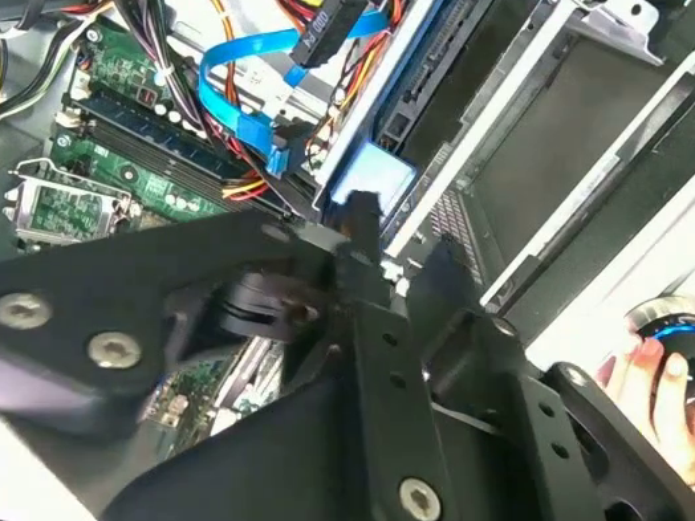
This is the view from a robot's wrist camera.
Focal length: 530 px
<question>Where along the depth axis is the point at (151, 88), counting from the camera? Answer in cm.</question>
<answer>The camera is 31.9 cm from the point at (151, 88).</answer>
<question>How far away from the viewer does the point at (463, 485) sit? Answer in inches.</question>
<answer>Maybe 3.0 in.</answer>
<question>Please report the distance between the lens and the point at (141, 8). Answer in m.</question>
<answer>Its depth is about 0.235 m.</answer>
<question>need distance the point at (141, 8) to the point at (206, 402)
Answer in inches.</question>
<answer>Approximately 10.9 in.</answer>
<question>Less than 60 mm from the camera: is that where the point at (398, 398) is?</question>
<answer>No.</answer>
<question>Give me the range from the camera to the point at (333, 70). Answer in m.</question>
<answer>Around 0.318 m.</answer>
